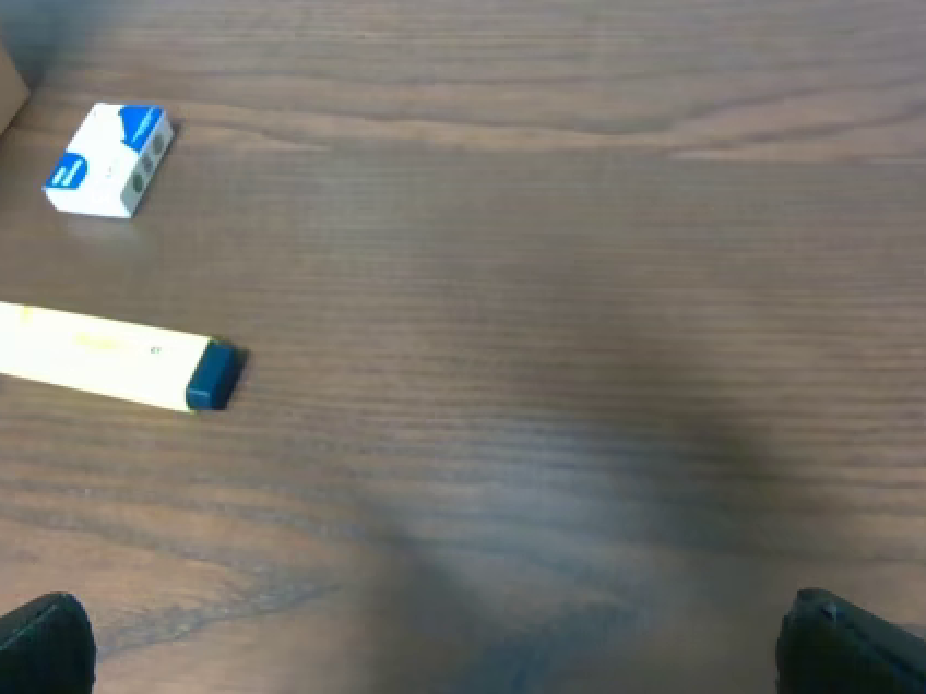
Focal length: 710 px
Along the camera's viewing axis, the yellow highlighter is nine inches out.
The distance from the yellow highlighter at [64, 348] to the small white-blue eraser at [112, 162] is four inches.
